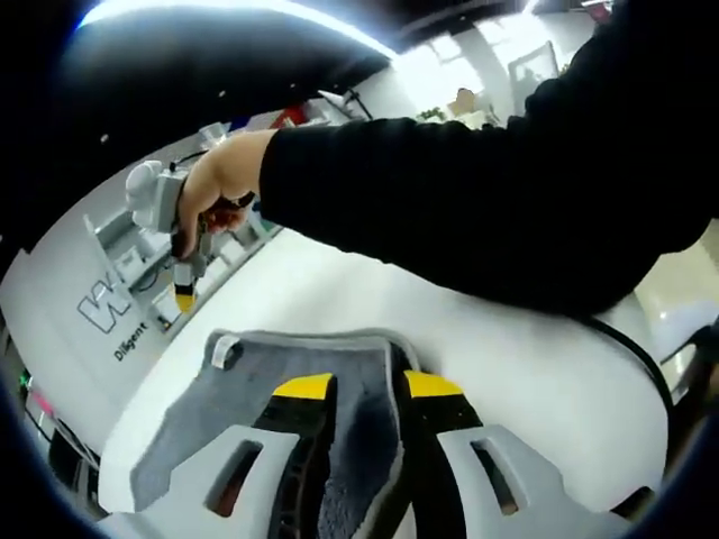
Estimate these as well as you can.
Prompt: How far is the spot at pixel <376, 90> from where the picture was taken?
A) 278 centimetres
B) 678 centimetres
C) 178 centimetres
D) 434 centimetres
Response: D

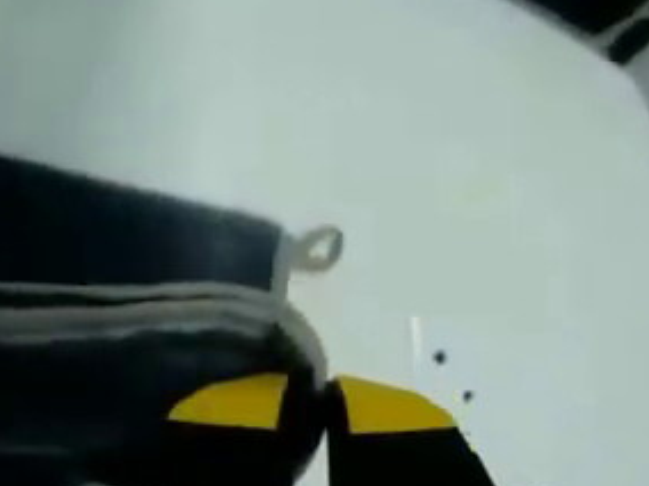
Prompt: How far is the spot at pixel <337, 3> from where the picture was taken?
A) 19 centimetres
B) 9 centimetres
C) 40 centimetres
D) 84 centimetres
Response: C

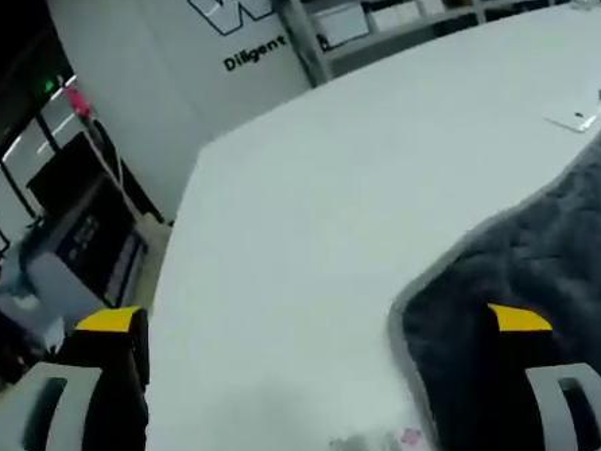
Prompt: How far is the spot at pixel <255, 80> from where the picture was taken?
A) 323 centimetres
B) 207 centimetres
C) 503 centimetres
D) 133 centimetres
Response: B

